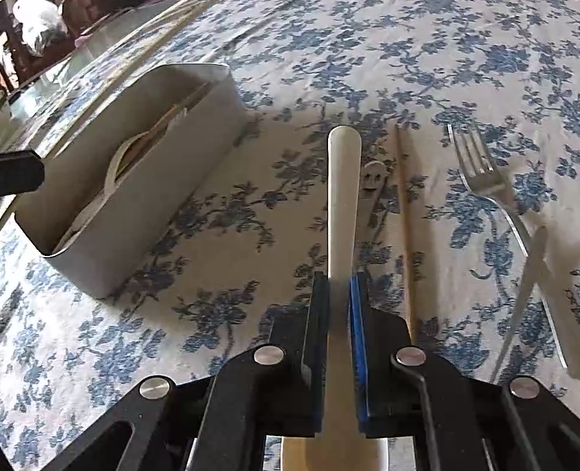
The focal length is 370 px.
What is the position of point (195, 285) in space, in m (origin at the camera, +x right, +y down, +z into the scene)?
(-0.060, 0.032, 0.224)

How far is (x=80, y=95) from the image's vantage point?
0.504 metres

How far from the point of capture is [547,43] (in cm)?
28.6

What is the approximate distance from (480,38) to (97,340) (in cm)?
44.9

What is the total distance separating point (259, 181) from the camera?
263mm

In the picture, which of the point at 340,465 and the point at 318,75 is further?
the point at 318,75

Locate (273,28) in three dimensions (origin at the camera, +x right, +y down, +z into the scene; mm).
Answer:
(-29, -279, 443)

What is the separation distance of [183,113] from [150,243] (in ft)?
0.411

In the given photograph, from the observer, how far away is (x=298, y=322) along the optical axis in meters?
0.097

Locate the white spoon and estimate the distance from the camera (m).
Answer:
(343,185), 0.142 m

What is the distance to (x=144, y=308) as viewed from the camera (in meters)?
0.222

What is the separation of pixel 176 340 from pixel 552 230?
0.231 meters

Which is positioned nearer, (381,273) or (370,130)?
(381,273)

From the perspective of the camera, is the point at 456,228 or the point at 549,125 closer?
the point at 456,228

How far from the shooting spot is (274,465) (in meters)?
0.149

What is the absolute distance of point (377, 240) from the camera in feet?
0.681

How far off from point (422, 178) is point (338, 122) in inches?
3.59

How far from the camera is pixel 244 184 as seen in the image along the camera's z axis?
265 mm
